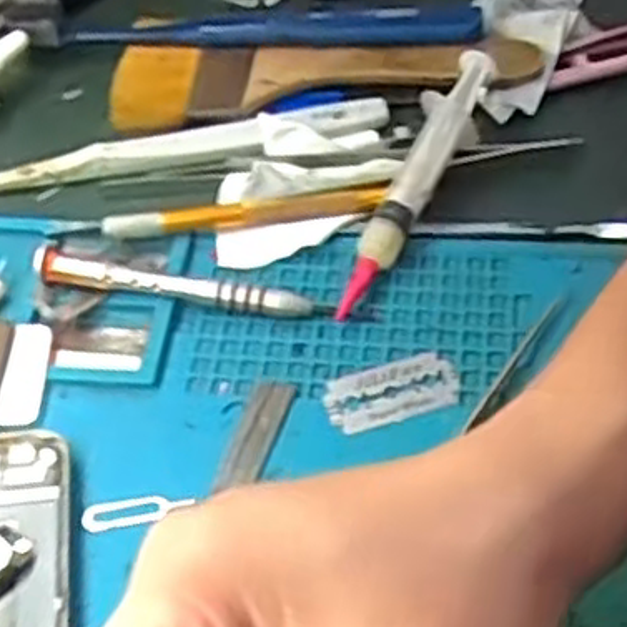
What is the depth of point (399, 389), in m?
0.325
